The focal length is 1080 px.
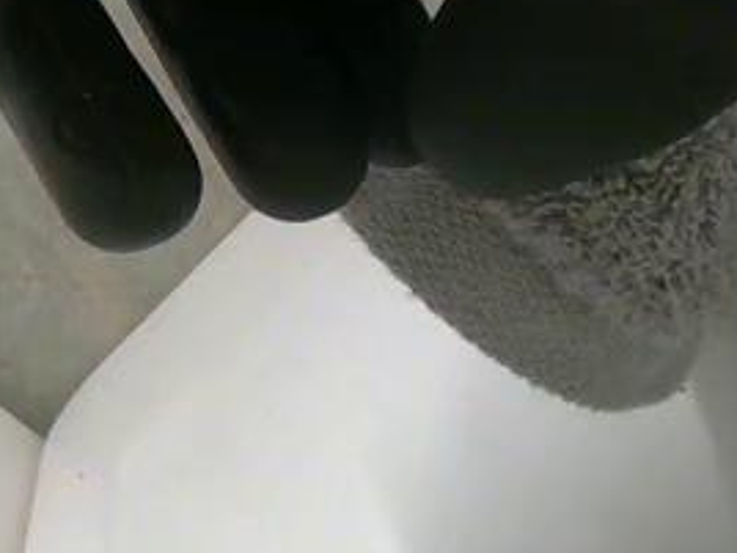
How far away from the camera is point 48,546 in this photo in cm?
51.2

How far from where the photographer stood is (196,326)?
1.891ft

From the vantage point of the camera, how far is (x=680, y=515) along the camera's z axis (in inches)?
8.77

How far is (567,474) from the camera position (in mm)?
259

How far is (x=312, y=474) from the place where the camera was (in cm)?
36.0

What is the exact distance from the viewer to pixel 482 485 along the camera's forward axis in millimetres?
283

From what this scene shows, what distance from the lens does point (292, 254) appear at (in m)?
0.541

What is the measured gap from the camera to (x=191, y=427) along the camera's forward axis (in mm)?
479

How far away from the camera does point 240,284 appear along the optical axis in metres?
0.569
